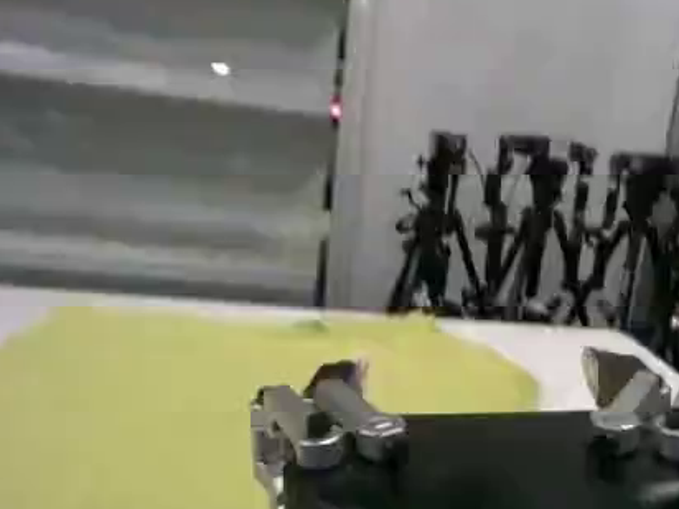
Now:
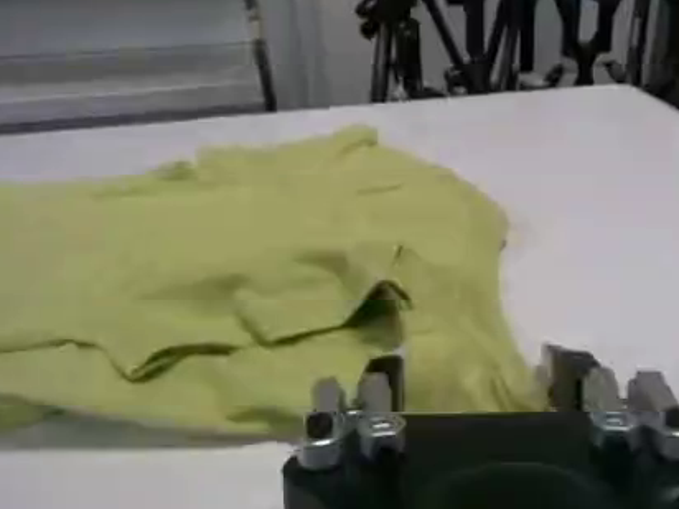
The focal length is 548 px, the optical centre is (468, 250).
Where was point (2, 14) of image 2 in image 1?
[105, 182]
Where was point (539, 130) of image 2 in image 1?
[556, 360]
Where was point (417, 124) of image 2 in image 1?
[461, 340]
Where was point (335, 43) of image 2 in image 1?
[368, 246]
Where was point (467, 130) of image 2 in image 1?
[500, 352]
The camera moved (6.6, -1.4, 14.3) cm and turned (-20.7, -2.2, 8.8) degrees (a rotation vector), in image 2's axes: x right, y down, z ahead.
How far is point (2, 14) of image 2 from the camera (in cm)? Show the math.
Same point in image 1: (105, 182)
Lens distortion: small
Corrected for the turn = (105, 182) rotated by (20.7, 2.2, -8.8) degrees = (79, 30)
Disparity in x = 79 - 2 = 77 px
Pixels from centre = 79 - 468 = -389 px
Depth = (focal length * move right - pixels from centre * move ahead) / disparity = (548 * 6.6 - (-389) * 14.3) / 77 = (3616.8 - (-5562.7)) / 77 = 9179.5 / 77 = 119.2 cm
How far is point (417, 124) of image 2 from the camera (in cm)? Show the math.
Same point in image 1: (461, 340)
Lens distortion: small
Corrected for the turn = (461, 340) rotated by (20.7, 2.2, -8.8) degrees = (481, 139)
Disparity in x = 481 - 417 = 64 px
Pixels from centre = 481 - 468 = 13 px
Depth = (focal length * move right - pixels from centre * move ahead) / disparity = (548 * 6.6 - 13 * 14.3) / 64 = (3616.8 - 185.9) / 64 = 3430.9 / 64 = 53.6 cm
